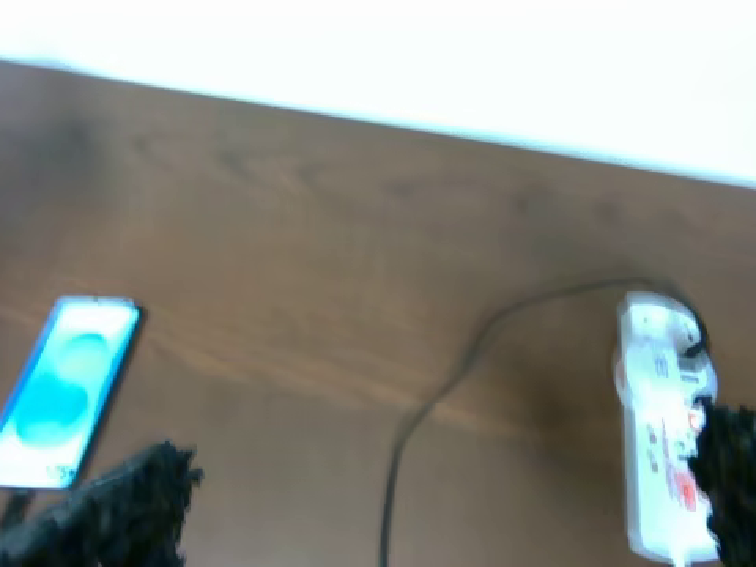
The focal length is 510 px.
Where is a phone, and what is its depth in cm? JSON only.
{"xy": [49, 419], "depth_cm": 39.8}
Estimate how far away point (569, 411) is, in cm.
42.8
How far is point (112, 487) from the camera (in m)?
0.07
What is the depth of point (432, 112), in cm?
59.9
